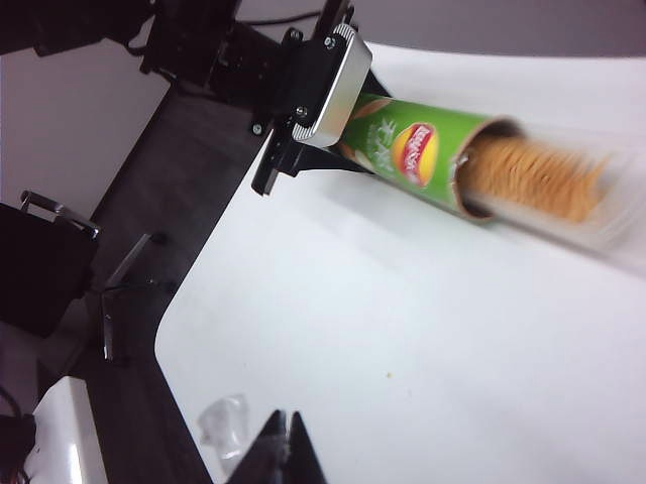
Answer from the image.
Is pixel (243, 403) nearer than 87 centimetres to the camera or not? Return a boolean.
true
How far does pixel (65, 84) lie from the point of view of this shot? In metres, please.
It's about 2.986 metres away.
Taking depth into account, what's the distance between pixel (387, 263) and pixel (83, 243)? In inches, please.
About 80.0 inches.
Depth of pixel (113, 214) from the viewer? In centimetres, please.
I'd say 323.7 centimetres.
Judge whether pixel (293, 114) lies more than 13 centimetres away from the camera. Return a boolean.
true
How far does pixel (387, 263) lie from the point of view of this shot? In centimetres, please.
Somewhere near 38.3 centimetres.
